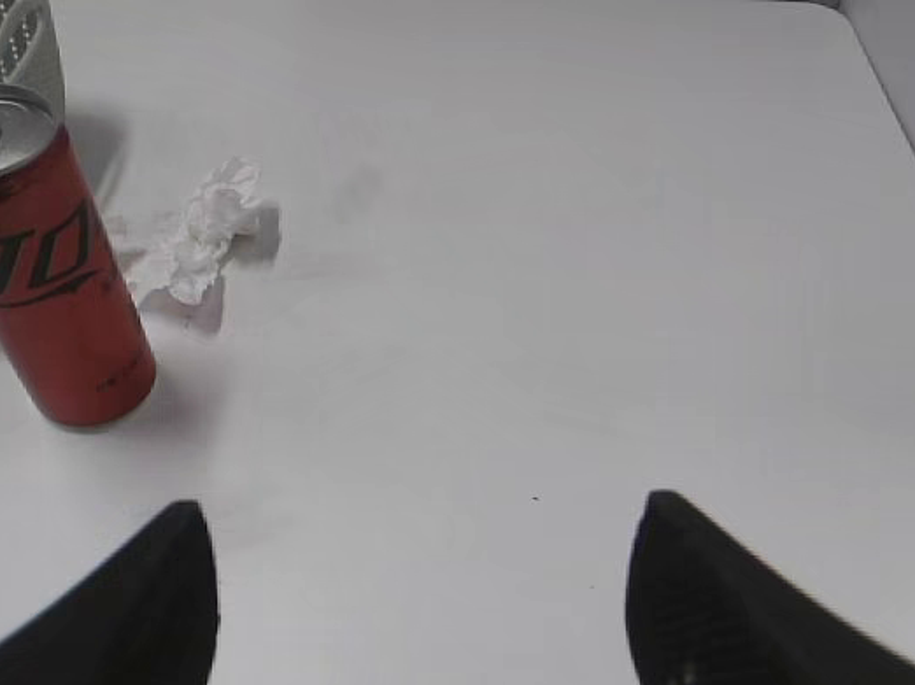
**Question:** Am I, at my fingertips, closer than 80cm to the basket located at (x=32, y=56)? Return a boolean.
**Answer:** True

